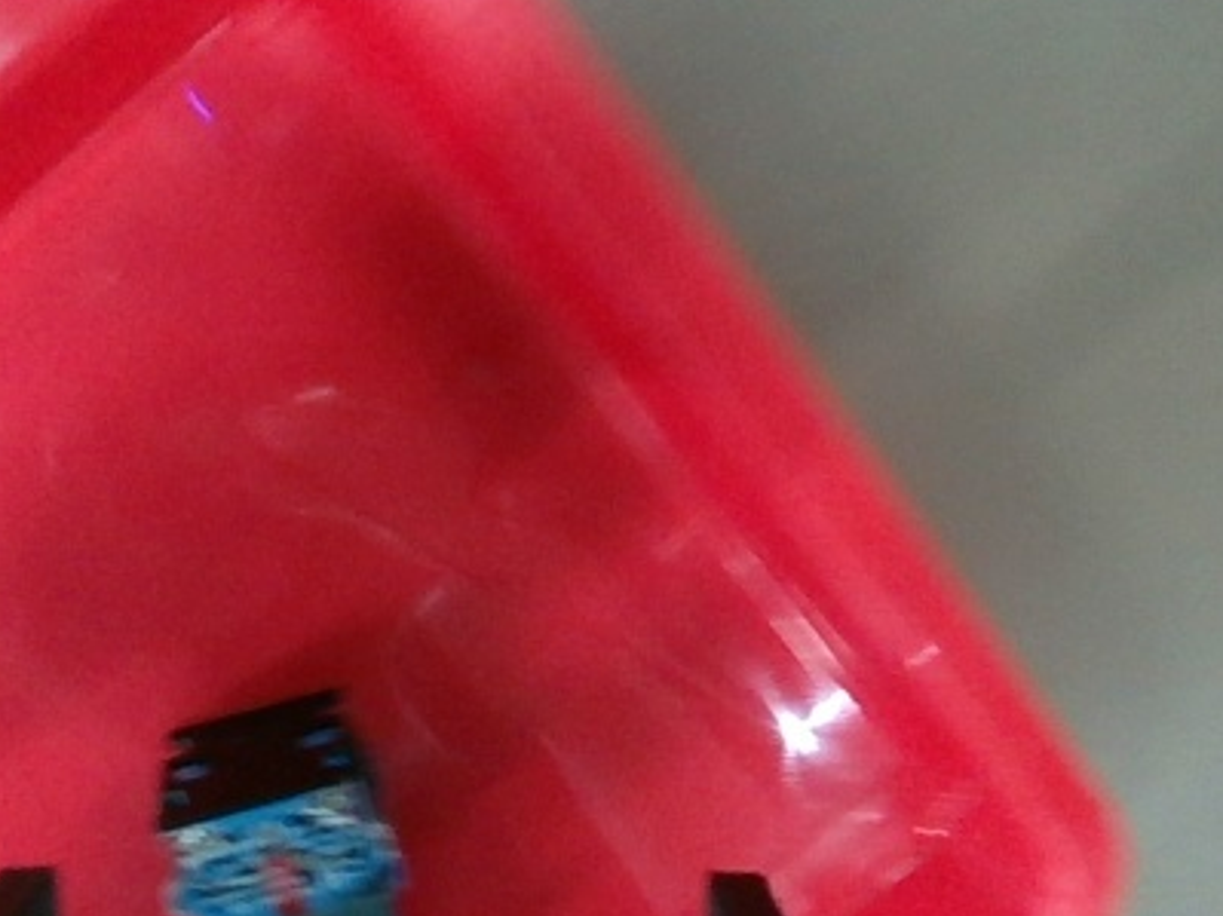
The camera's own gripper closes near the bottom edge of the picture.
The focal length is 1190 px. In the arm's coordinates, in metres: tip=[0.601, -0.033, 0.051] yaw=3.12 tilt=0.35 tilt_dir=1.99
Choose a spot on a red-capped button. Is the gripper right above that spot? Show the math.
Red-capped button: pixel (280, 889)
Going straight down, the gripper lands at: (353, 678)
Offset right in the image ≈ -0.015 m
Offset up in the image ≈ -0.023 m
Image right, in the arm's axes = (cos(yaw), sin(yaw)) = (cos(3.12), sin(3.12)) = (-1.000, 0.022)
Image up, in the arm's axes = (-sin(yaw), cos(yaw)) = (-0.022, -1.000)
Move = offset right × image right + offset up × image up = -0.015 × (-1.000, 0.022) + (-0.023) × (-0.022, -1.000) = (0.016, 0.023) m
Goal = tip + move = (0.601, -0.033) + (0.016, 0.023) = (0.617, -0.010) m
Length of the move = √(0.016² + 0.023²) = 0.028 m
Lined up (within 0.02 m)? 0.028 ≥ 0.02, so no
